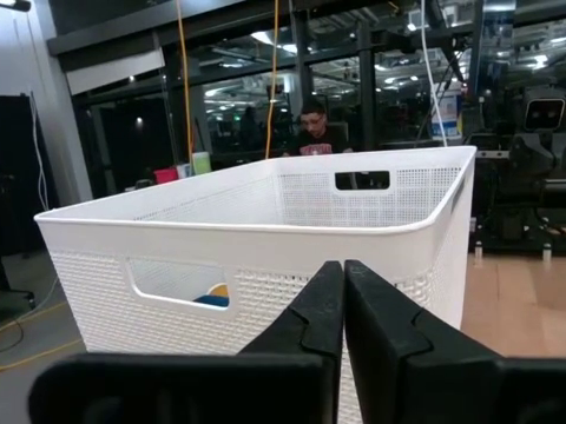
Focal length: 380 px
Prompt: Less than 3 m between the lens and the point at (191,81)?
Response: No

Prompt: what is distance of the point at (109,81) to the camera
Response: It's about 3.8 m away.

Prompt: If I drew a straight line from the point at (230,134) to the point at (541,318), how long would it be?
Response: Roughly 3.5 m.

Prompt: Work out how far the point at (191,81) is from the point at (195,91).
Response: Around 0.1 m, point to point.

Prompt: Compare the point at (517,332) with the point at (195,91): which one is closer to the camera?
Response: the point at (517,332)

Prompt: What distance is the point at (230,134) from the camera at?
Response: It's roughly 3.7 m from the lens.

Prompt: distance from camera to the point at (541,318)?
Response: That's 0.5 m.

Prompt: Roughly how far is the point at (517,332) from the point at (109,81) in the actual scene?
Response: It comes to 4.2 m.

